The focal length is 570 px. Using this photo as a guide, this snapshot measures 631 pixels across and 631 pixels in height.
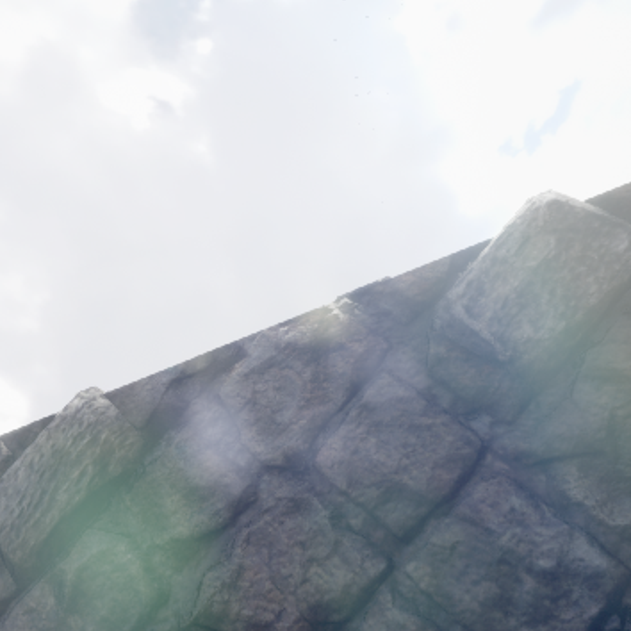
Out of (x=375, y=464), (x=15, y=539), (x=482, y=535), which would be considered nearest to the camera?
(x=482, y=535)

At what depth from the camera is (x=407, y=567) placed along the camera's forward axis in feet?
5.37

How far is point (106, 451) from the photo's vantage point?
2089mm

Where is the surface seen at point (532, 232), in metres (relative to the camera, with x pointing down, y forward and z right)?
(-0.27, 2.02, 0.73)

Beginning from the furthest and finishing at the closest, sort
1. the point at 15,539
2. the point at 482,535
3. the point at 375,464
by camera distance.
the point at 15,539 > the point at 375,464 > the point at 482,535

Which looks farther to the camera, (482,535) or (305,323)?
(305,323)

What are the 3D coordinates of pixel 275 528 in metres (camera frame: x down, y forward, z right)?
(0.70, 1.81, -0.13)

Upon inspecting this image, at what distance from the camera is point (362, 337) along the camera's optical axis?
2.08 meters

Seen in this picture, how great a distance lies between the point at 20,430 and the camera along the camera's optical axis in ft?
7.70

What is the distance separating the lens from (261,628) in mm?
1660

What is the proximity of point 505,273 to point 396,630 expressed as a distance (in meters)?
1.17

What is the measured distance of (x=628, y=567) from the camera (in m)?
1.49

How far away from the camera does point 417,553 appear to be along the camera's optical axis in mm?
1649

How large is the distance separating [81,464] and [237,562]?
757 mm

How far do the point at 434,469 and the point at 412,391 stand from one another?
0.28 metres

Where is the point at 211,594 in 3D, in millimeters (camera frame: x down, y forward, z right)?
(907, 1755, -340)

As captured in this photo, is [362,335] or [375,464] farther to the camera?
[362,335]

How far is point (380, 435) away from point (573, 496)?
1.89 ft

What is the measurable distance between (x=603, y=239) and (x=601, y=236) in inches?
0.6

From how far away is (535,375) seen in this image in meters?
1.79

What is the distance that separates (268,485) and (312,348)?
1.74 ft

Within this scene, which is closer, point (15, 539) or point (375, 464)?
point (375, 464)

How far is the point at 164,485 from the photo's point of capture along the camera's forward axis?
2006 mm
